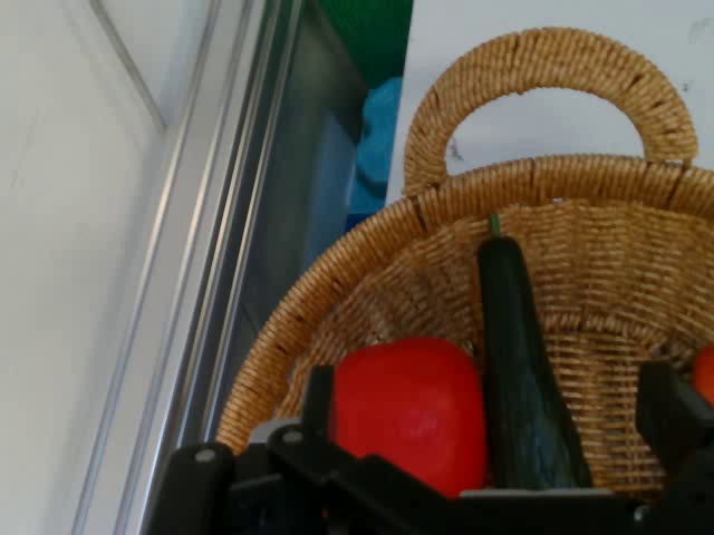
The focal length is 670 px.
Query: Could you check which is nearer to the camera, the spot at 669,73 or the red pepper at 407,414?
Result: the red pepper at 407,414
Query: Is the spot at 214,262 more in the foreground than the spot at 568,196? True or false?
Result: False
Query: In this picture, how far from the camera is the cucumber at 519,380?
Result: It's about 25.7 centimetres away.
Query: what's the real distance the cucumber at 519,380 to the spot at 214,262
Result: Looks like 26.8 centimetres.
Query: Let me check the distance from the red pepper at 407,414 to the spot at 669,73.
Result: Around 23.9 centimetres, point to point.
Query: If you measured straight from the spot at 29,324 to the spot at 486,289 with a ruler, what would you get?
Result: I'd say 28.3 centimetres.
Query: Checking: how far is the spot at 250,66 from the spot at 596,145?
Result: Straight line: 27.6 centimetres.
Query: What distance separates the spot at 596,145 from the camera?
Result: It's roughly 35.8 centimetres from the lens.
